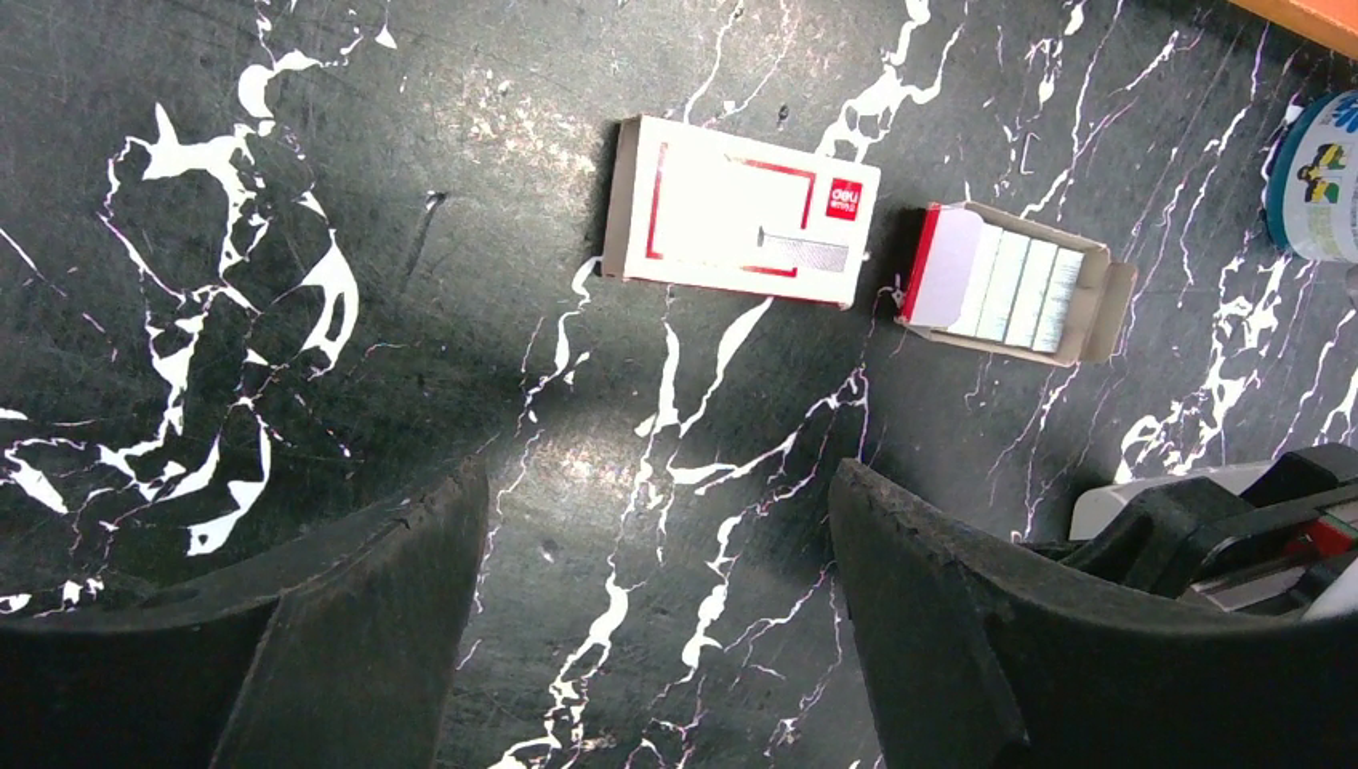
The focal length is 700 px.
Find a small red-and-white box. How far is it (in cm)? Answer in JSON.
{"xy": [737, 212], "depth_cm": 17.0}
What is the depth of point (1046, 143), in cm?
22.2
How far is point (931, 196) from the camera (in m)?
0.210
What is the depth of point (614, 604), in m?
0.205
